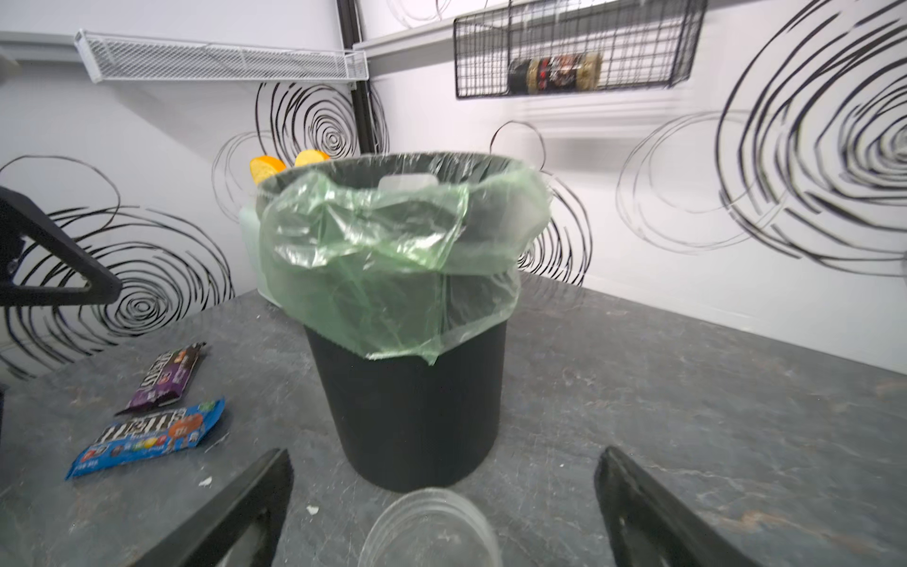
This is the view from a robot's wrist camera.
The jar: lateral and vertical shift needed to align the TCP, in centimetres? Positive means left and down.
1.3, 19.8
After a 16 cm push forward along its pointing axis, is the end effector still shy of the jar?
No.
